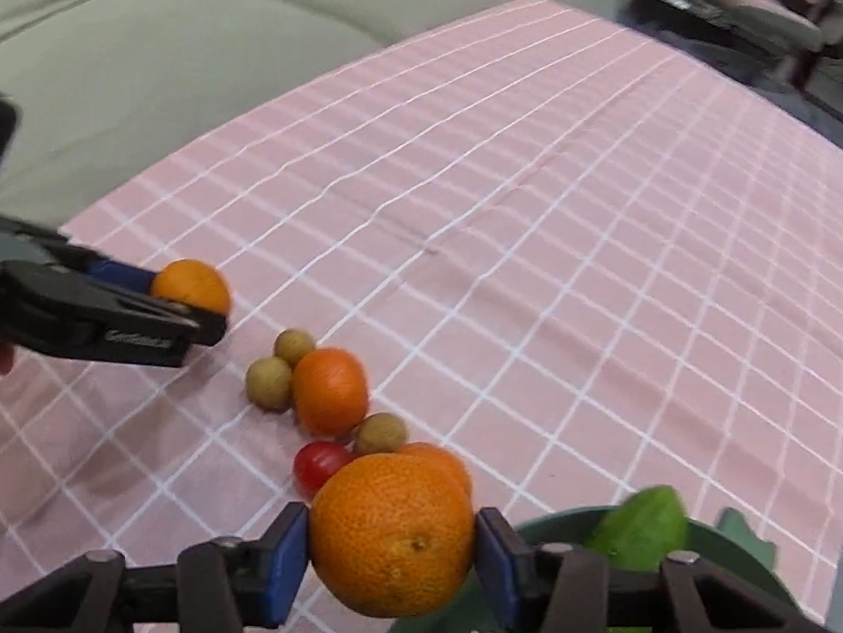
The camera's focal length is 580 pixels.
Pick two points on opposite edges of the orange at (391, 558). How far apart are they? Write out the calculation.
Actual size ~ 4.1 cm
Endpoints: (391, 453), (391, 617)
Size in the image = 617 - 453 = 164 px
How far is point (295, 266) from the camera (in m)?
0.368
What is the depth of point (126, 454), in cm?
28.0
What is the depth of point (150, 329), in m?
0.198
